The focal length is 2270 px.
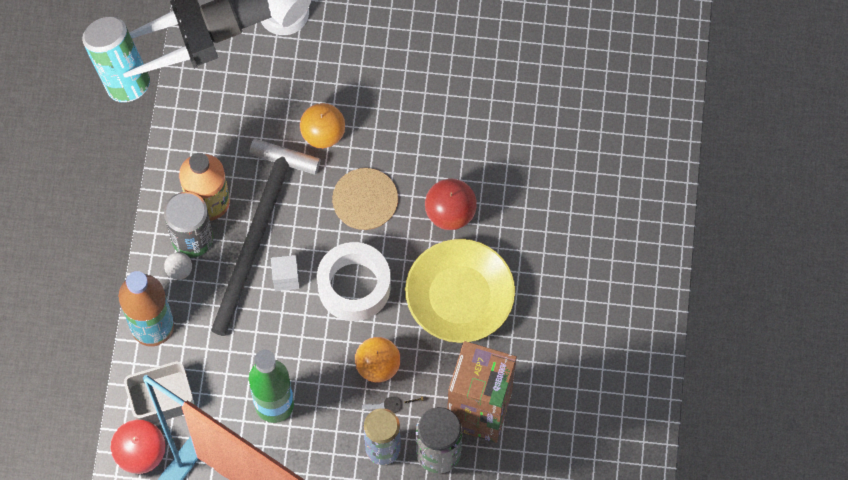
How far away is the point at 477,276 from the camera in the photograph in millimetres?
3543

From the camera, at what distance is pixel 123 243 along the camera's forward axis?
4364 mm

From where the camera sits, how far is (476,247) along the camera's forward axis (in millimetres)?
3542

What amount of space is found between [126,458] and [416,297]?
1.674 ft

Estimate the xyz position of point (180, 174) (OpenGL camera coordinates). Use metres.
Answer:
(-0.372, 0.100, -3.479)

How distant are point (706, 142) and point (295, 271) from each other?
123.1 cm

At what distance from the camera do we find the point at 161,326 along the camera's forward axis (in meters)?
3.441

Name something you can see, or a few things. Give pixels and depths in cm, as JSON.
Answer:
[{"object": "bottle", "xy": [206, 182], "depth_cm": 345.9}, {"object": "box", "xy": [481, 390], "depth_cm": 327.0}]

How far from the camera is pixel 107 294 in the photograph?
4.329 metres

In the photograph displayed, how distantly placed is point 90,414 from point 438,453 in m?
1.126

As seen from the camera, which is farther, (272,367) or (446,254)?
(446,254)

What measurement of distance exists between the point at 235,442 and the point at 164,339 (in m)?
0.565

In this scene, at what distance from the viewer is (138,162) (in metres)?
4.422

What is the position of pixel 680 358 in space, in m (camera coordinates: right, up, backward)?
(0.395, -0.182, -3.502)

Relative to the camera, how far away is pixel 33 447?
422.5cm

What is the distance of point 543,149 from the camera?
3621 millimetres

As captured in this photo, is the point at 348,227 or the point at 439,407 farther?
the point at 348,227

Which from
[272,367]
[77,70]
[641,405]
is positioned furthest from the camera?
[77,70]
